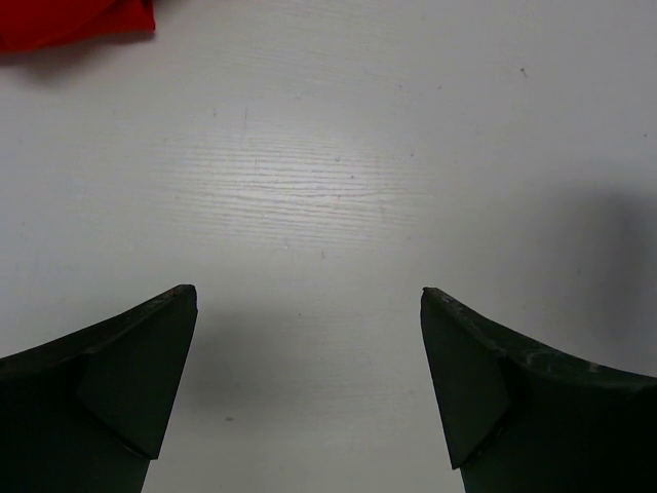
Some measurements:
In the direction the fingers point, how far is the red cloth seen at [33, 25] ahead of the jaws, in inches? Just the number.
6.7
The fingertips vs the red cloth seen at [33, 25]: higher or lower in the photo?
lower
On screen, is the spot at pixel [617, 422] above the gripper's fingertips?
no
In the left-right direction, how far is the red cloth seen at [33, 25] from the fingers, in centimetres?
left: 16.7
